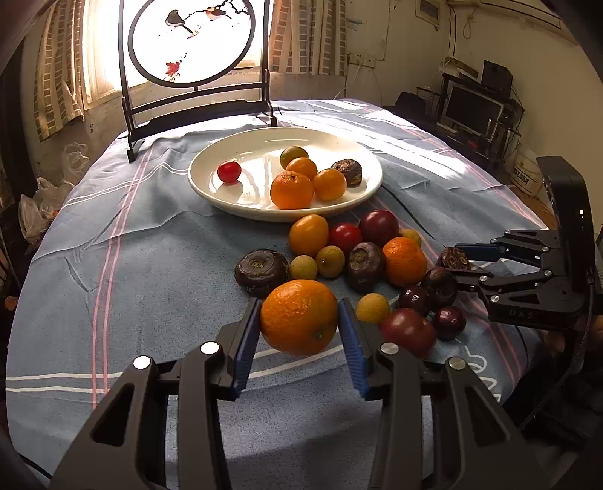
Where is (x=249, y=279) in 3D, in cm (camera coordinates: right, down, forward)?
(-3.8, 2.4, 17.2)

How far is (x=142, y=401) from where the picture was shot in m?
0.046

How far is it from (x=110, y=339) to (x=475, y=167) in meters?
0.702

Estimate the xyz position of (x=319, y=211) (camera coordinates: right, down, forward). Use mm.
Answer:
(18, -32, 207)

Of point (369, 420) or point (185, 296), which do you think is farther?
point (185, 296)

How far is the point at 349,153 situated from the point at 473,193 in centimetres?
24.4

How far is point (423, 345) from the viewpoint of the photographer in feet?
0.395

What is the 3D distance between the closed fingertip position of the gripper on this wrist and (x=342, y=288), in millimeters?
68

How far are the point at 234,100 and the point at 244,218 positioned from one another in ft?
1.369

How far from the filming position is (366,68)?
42.66 inches

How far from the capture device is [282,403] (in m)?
0.122

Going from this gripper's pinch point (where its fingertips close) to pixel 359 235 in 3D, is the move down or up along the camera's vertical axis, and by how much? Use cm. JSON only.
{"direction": "up", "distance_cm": 4.5}

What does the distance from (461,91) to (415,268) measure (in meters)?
1.733

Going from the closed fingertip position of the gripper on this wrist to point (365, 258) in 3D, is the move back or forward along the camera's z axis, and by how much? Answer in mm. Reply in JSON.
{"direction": "forward", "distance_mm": 49}

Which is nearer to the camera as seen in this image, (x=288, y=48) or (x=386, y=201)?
(x=386, y=201)

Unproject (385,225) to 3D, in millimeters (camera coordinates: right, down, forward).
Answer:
(79, -20, 201)

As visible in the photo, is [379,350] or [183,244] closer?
[379,350]

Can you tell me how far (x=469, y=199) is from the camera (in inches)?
12.23

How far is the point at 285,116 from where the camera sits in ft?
1.871

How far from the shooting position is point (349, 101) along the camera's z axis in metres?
0.765

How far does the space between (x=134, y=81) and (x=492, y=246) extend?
139.9 centimetres

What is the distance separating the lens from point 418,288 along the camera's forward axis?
0.162 metres

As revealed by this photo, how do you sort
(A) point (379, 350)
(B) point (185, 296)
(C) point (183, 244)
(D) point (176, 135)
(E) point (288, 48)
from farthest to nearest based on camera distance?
1. (E) point (288, 48)
2. (D) point (176, 135)
3. (C) point (183, 244)
4. (B) point (185, 296)
5. (A) point (379, 350)

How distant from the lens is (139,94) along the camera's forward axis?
0.768 metres

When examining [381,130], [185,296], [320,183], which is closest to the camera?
[185,296]

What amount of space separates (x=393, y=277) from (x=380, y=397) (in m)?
0.126

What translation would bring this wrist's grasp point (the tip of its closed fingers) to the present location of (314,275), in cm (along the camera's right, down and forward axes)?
(1.2, -1.2, 5.5)
